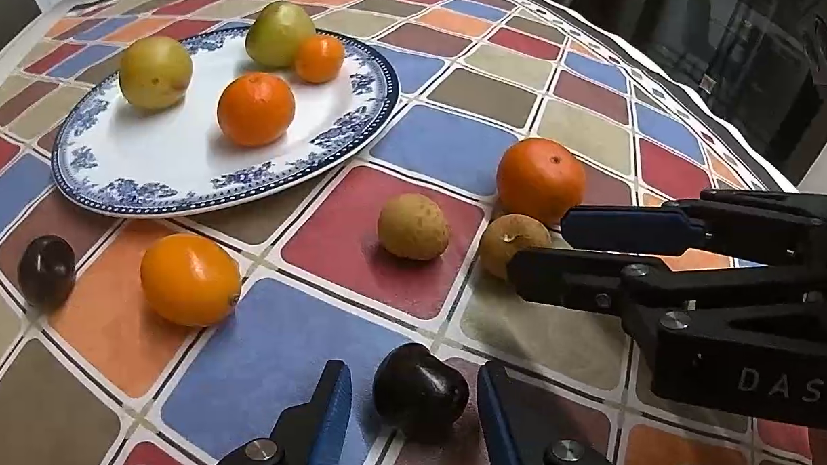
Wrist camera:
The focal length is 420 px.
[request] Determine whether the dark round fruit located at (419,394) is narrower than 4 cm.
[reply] yes
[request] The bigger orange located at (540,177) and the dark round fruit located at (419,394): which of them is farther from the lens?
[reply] the bigger orange
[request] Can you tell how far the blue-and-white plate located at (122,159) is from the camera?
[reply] ~17.7 cm
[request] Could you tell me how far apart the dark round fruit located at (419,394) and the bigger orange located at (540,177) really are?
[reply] ~10.5 cm
